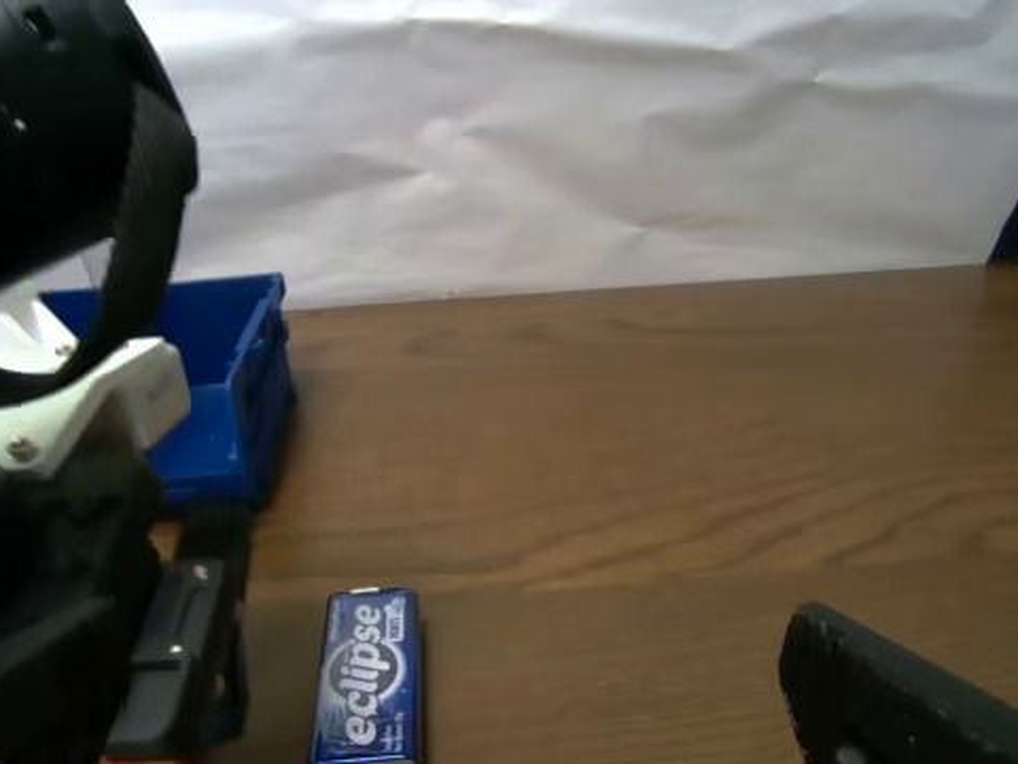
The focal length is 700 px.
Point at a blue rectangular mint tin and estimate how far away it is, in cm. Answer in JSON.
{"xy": [370, 686], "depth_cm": 25.8}
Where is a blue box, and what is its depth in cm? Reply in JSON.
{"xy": [242, 389], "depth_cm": 36.4}
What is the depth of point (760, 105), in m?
0.557
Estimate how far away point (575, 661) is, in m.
0.291
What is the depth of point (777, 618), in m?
0.304
